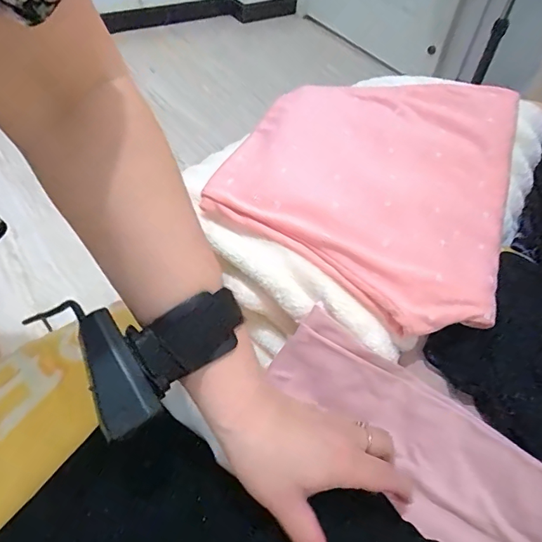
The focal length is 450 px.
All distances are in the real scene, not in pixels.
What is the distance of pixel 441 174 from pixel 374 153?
66 mm

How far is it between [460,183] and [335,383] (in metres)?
0.227

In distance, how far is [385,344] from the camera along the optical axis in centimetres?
35.7

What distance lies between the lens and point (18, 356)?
0.401 meters

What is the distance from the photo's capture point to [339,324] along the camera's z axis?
0.348 m

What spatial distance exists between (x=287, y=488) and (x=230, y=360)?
84mm

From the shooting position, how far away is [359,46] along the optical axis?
199.7 centimetres

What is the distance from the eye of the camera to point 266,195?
0.381m

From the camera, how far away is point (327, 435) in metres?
0.270

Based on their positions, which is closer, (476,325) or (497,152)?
(476,325)

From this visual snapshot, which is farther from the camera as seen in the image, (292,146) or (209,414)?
(292,146)

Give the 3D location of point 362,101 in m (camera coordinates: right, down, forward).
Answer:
(0.098, -0.182, 0.486)

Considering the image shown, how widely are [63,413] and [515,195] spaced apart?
476mm

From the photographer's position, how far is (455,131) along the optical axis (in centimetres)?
45.2

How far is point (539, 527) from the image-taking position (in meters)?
0.296

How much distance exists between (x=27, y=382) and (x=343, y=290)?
0.275 meters

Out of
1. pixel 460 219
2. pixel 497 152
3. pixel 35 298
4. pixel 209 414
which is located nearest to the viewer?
pixel 209 414

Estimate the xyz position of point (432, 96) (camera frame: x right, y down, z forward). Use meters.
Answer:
(0.170, -0.184, 0.475)

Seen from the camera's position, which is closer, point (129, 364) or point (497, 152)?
point (129, 364)

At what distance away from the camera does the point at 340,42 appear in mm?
2045

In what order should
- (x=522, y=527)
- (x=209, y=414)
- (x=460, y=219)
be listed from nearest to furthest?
1. (x=209, y=414)
2. (x=522, y=527)
3. (x=460, y=219)

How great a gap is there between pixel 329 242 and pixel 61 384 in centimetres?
26.0

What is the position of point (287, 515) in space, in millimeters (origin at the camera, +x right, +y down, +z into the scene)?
(9, 143, 263)
